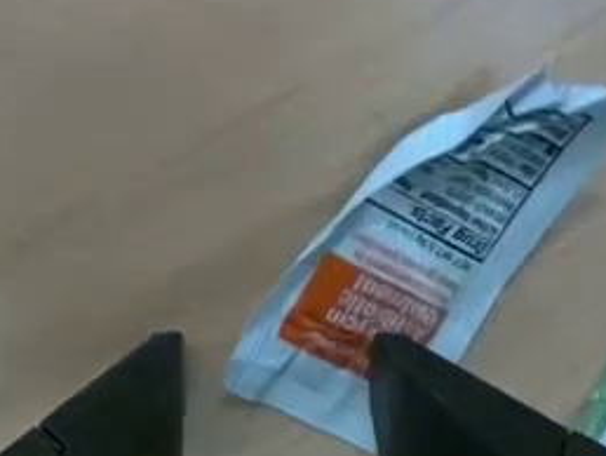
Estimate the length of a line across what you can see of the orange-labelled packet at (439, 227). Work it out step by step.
Actual size ~ 6.0 cm
Endpoints: (296, 417), (551, 80)
Size in pixels = sqrt((551 - 296)**2 + (417 - 80)**2) = 423 px
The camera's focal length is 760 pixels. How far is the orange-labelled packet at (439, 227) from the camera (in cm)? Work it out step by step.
Depth = focal length * actual size / size in pixels = 760 * 6.0 / 423 = 10.8 cm
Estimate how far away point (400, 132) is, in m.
0.11
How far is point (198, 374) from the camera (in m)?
0.11
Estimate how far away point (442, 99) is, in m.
0.11
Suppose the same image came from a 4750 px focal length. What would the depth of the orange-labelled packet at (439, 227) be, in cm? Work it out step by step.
Depth = focal length * actual size / size in pixels = 4750 * 6.0 / 423 = 67.4 cm
